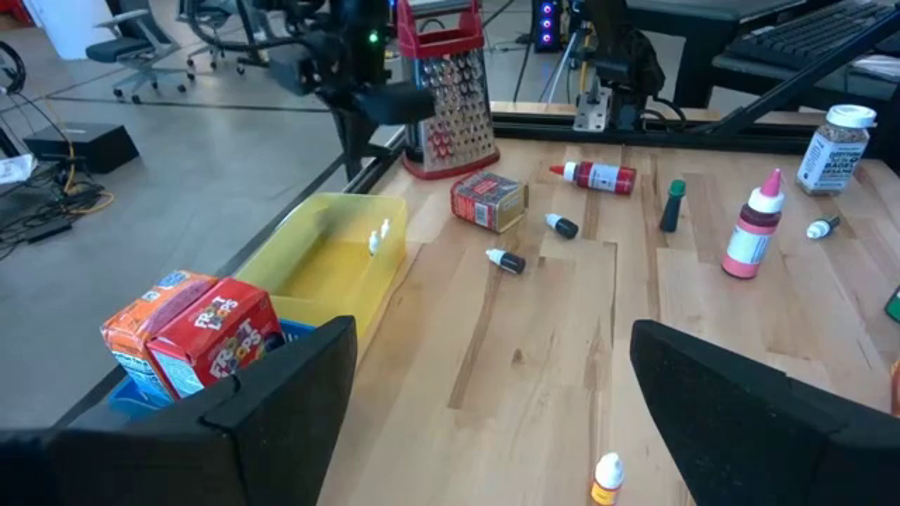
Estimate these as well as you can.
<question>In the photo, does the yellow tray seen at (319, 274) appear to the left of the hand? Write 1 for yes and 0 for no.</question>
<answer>1</answer>
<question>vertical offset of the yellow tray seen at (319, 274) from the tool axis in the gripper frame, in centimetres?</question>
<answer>12 cm down</answer>
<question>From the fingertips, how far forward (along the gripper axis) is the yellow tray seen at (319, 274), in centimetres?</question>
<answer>about 35 cm</answer>
